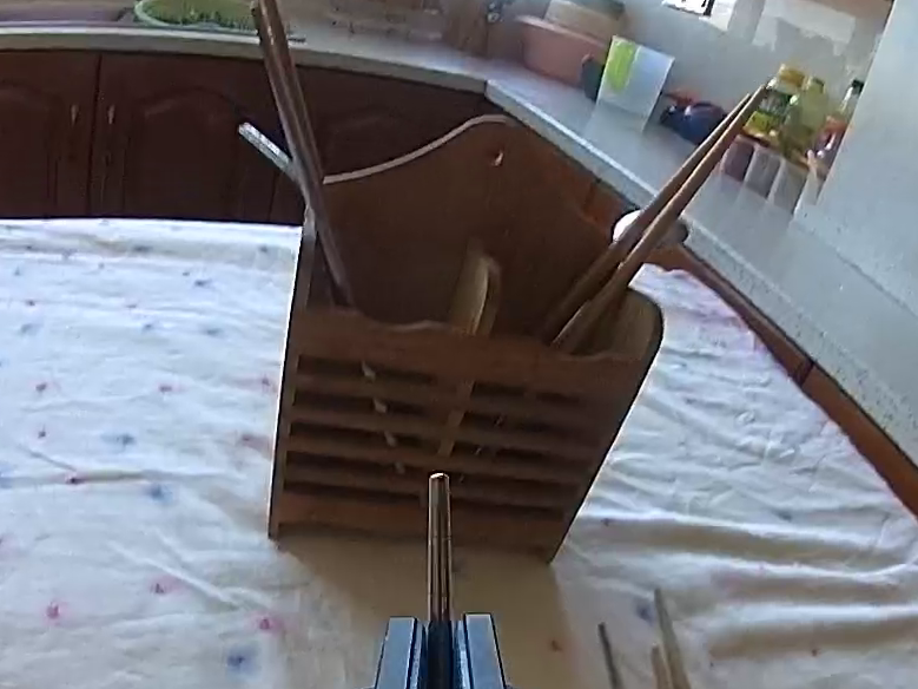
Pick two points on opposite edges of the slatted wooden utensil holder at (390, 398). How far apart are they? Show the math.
Actual span ≈ 18.9 cm
Edges: (455, 538), (491, 116)
Apparent span = √((491 - 455)² + (538 - 116)²) = 424 px
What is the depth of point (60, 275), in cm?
45.1
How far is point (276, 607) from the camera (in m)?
0.29
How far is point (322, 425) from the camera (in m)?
0.29
